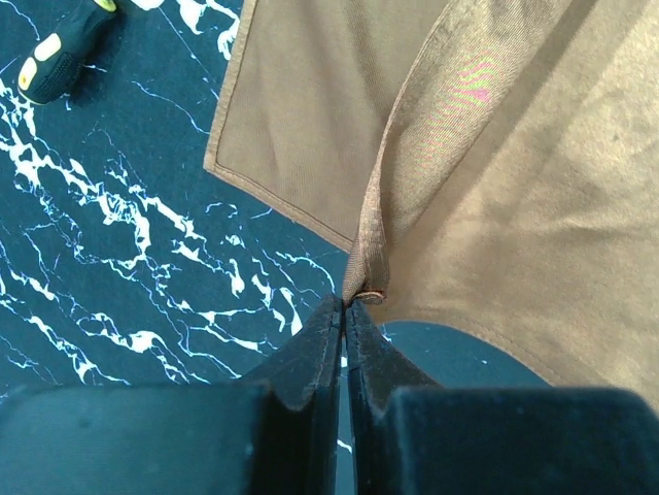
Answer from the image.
Roughly how far is the surface at (x=214, y=235) from the surface at (x=132, y=216) in the actual scene? (in meters) 0.068 metres
Identify whichever of the surface at (x=214, y=235) and the surface at (x=532, y=44) lies farther from the camera. The surface at (x=214, y=235)
Quick one: depth of the surface at (x=132, y=216)? (in meters) 0.297 metres
am i right that the surface at (x=152, y=350) is further from camera than the surface at (x=12, y=471)
Answer yes or no. Yes
Which of the surface at (x=273, y=159) and the surface at (x=36, y=133) is at the greater distance from the camera? The surface at (x=36, y=133)
